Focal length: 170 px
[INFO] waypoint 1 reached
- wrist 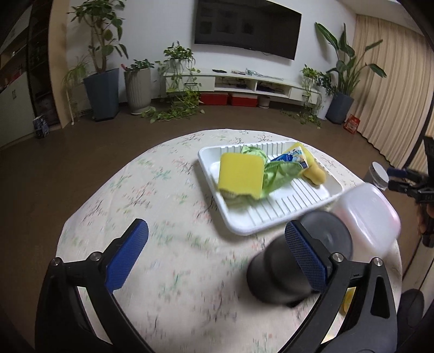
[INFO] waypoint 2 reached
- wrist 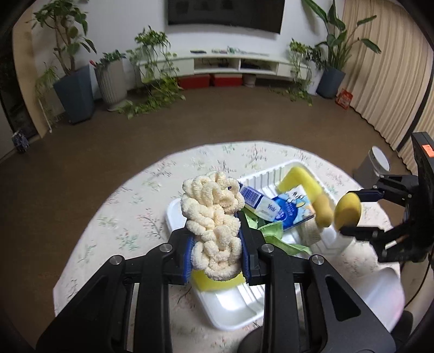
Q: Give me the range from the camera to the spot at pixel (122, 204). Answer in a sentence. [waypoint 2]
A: The range from the camera to the spot at pixel (122, 204) is 25 centimetres.
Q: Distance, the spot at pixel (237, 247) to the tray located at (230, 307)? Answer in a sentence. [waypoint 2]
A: A string stretched from the spot at pixel (237, 247) to the tray located at (230, 307) would measure 16 centimetres.
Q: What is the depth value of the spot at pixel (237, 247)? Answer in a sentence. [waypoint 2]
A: The estimated depth of the spot at pixel (237, 247) from the camera is 8 centimetres.
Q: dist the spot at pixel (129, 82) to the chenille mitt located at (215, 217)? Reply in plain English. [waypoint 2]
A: Straight-line distance, the spot at pixel (129, 82) to the chenille mitt located at (215, 217): 182 centimetres.
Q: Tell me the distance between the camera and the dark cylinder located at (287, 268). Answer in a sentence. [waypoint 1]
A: As far as I can tell, the dark cylinder located at (287, 268) is 12 centimetres from the camera.
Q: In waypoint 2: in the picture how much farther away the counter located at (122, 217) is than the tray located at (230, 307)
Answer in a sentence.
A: The depth gap between the tray located at (230, 307) and the farther counter located at (122, 217) is 7 centimetres.
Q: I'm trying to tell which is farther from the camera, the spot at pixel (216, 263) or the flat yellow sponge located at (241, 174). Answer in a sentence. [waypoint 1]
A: When the spot at pixel (216, 263) and the flat yellow sponge located at (241, 174) are compared by camera distance, the farther is the flat yellow sponge located at (241, 174).
